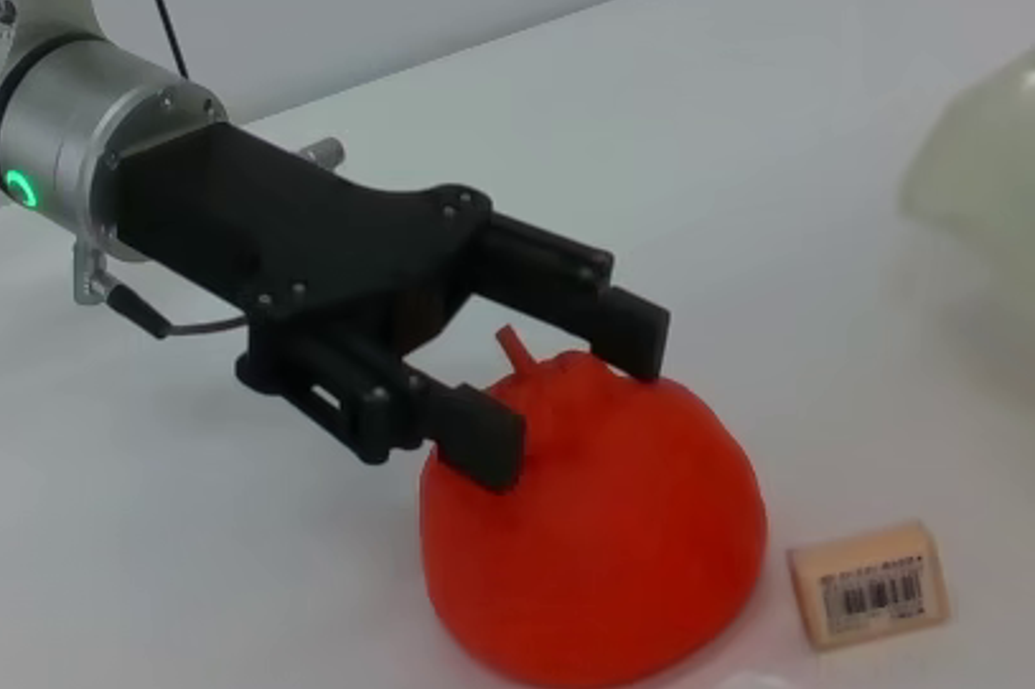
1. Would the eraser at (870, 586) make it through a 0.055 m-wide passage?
Yes
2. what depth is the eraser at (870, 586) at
Around 0.350 m
